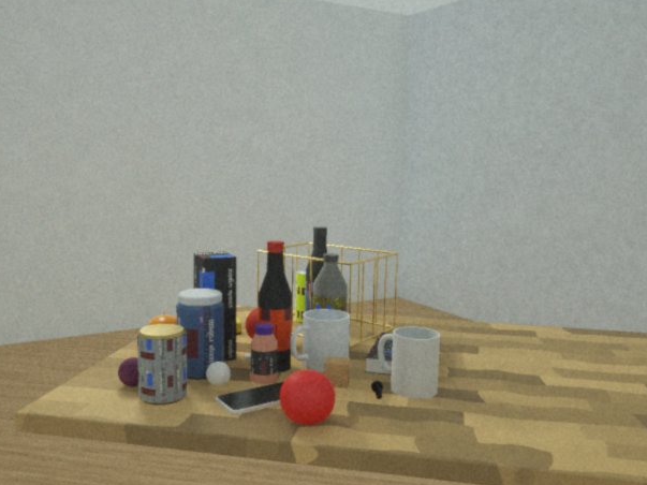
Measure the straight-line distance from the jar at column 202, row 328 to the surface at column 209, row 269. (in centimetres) Roughly 12.3 cm
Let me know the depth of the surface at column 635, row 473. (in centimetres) Roughly 75.9 cm
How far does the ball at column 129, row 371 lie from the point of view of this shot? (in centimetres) Roughly 97.1 cm
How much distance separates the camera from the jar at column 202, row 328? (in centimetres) Roughly 101.6 cm
